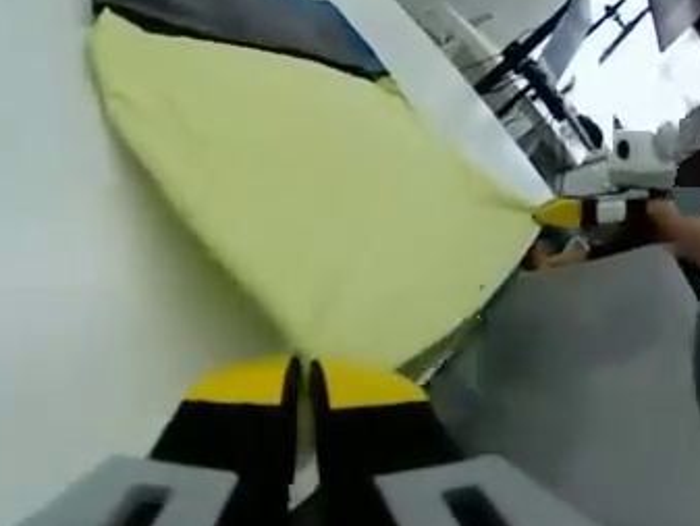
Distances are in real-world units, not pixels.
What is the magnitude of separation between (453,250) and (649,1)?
3.454 feet

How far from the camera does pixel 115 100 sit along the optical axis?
0.183 meters

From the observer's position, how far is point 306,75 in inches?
13.08

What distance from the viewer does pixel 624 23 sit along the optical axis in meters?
1.553

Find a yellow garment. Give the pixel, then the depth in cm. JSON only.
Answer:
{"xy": [300, 177], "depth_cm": 24.7}

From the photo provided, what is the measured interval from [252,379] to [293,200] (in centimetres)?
14.0

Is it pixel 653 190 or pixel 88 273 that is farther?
pixel 653 190

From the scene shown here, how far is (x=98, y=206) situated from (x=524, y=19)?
5.374 m

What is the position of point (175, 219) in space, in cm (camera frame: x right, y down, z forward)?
(-7.6, -1.8, 18.1)

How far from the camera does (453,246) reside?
32.8 centimetres

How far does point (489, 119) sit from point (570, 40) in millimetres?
465

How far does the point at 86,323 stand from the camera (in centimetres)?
13.3

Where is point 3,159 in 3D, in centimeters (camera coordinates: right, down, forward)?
(-13.6, -3.4, 12.9)

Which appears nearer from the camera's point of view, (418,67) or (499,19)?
(418,67)

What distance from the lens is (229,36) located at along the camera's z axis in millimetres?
280

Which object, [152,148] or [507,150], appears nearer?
[152,148]

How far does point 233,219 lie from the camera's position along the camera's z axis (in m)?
0.199

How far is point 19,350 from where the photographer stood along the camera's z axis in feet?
0.361
